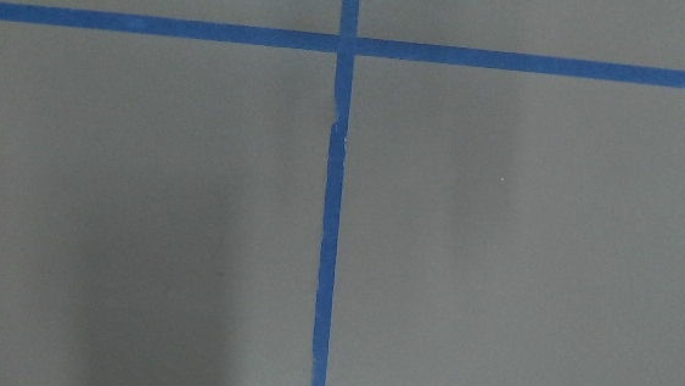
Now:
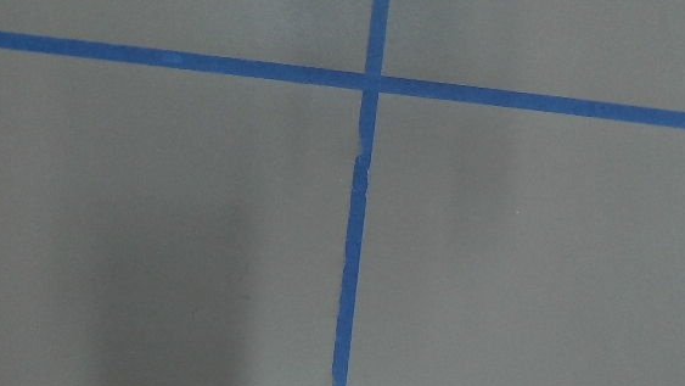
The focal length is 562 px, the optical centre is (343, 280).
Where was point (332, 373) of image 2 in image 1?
[313, 350]
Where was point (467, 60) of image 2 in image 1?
[448, 18]
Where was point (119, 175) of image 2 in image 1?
[84, 149]
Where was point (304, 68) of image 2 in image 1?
[275, 31]
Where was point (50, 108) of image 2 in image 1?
[8, 79]
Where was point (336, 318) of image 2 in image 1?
[315, 294]
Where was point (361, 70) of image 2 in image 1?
[336, 31]
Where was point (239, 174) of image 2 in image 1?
[209, 145]
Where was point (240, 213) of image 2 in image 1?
[212, 186]
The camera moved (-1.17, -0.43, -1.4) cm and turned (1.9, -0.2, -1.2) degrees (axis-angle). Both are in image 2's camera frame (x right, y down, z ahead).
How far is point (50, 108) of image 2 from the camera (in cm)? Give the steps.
Match in image 1: (8, 79)
Lens distortion: small
With the camera's turn undone = (8, 79) rotated by (-1.9, 0.2, 1.2) degrees = (18, 93)
Disparity in x = 18 - 50 = -32 px
Pixels from centre = 18 - 343 = -325 px
Depth = (focal length · move right - pixels from centre · move ahead) / disparity = (562 · (-1.17) - (-325) · (-1.4)) / (-32) = (-657.54 - 455) / (-32) = -1112.54 / (-32) = 34.8 cm
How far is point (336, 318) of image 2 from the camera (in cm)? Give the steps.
Match in image 1: (315, 294)
Lens distortion: small
With the camera's turn undone = (315, 294) rotated by (-1.9, 0.2, 1.2) degrees = (316, 312)
Disparity in x = 316 - 336 = -20 px
Pixels from centre = 316 - 343 = -27 px
Depth = (focal length · move right - pixels from centre · move ahead) / disparity = (562 · (-1.17) - (-27) · (-1.4)) / (-20) = (-657.54 - 37.8) / (-20) = -695.34 / (-20) = 34.8 cm
